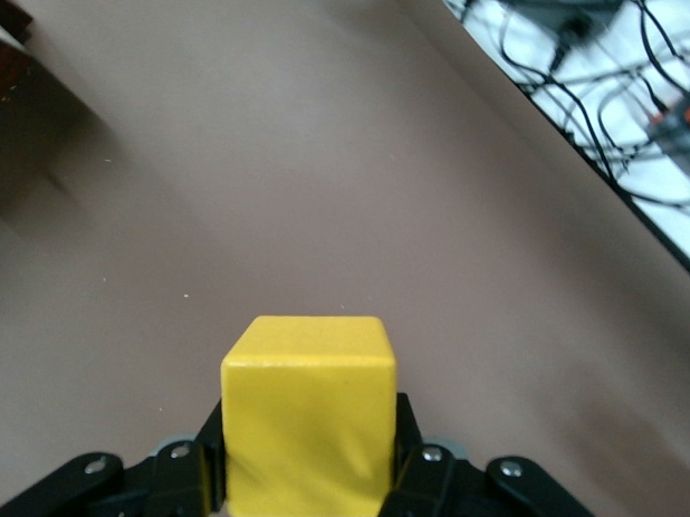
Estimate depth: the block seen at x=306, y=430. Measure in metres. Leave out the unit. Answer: 0.122
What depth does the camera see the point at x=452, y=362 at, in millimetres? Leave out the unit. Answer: 526
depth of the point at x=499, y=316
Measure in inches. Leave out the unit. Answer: 20.5
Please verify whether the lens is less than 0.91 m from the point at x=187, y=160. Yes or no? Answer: yes
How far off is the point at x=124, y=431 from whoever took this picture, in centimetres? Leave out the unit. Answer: 54.0
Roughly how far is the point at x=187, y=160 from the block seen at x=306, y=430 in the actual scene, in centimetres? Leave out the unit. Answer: 46.4
